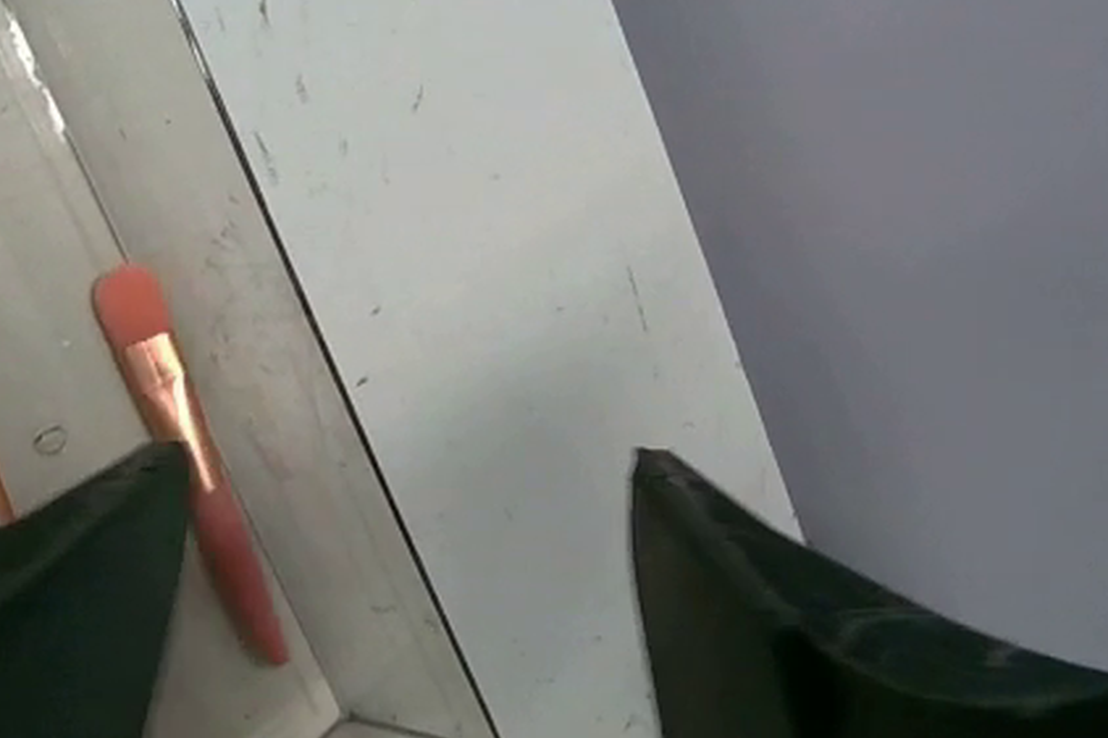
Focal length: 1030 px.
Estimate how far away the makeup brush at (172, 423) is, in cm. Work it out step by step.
Physical size ≈ 10.4 cm
Edge pixels: (118, 272), (257, 655)
Apparent size = √((257 − 118)² + (655 − 272)²) = 407 px
Distance = focal length × physical size / apparent size = 1030 × 10.4 / 407 = 26.3 cm
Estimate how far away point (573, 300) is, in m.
0.373
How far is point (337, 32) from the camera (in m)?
0.305
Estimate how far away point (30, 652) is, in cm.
9.4
